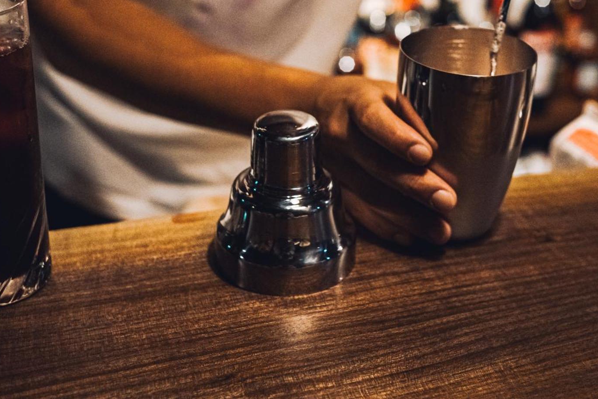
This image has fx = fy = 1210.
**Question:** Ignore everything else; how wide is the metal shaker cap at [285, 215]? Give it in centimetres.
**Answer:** 7.4 cm.

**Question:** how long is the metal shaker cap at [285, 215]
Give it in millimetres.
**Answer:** 106 mm.

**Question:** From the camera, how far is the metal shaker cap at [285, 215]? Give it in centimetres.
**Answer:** 69.5 cm.

